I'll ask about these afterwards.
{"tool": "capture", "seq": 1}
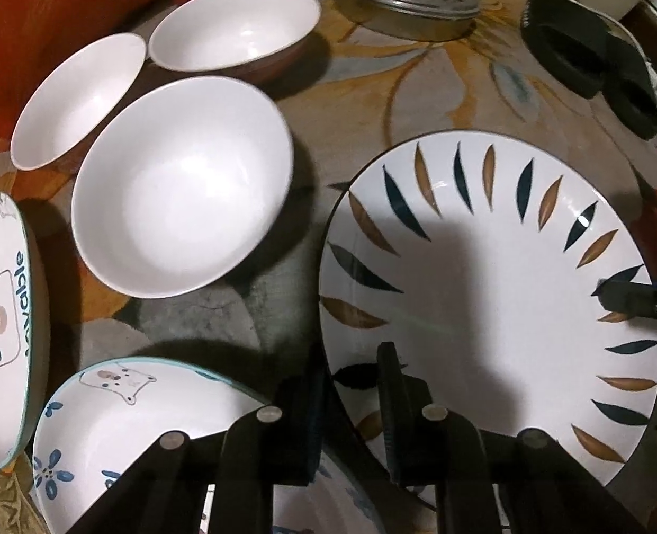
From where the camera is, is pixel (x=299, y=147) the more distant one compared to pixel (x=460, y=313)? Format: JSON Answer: {"answer": true}
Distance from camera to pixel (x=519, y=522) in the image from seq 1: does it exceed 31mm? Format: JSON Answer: {"answer": true}
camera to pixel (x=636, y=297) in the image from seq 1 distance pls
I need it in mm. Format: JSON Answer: {"answer_mm": 120}
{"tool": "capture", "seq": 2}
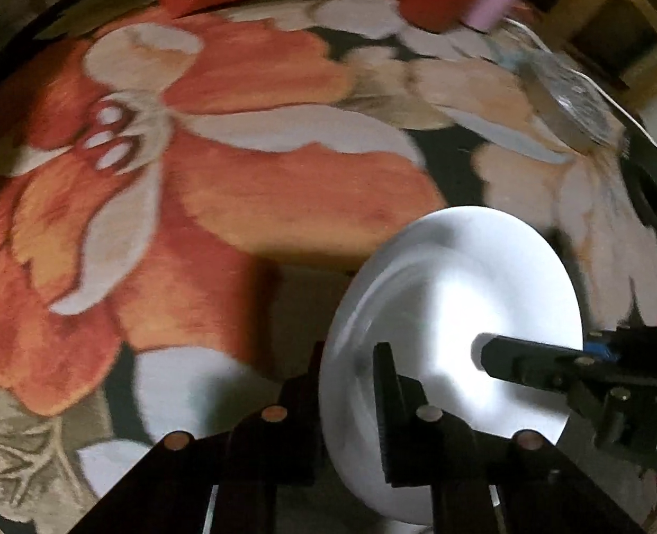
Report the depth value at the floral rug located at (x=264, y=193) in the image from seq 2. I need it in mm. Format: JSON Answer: {"answer_mm": 172}
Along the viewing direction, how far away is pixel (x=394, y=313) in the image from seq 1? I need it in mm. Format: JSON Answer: {"answer_mm": 149}
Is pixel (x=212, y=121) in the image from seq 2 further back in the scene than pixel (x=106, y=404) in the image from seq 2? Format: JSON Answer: {"answer": true}
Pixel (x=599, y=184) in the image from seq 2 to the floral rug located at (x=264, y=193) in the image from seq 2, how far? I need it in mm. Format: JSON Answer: {"answer_mm": 354}
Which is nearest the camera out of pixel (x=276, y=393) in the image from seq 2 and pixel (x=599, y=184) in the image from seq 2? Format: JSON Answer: {"answer": "pixel (x=276, y=393) in the image from seq 2"}
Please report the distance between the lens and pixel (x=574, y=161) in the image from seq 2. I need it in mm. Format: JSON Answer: {"answer_mm": 261}
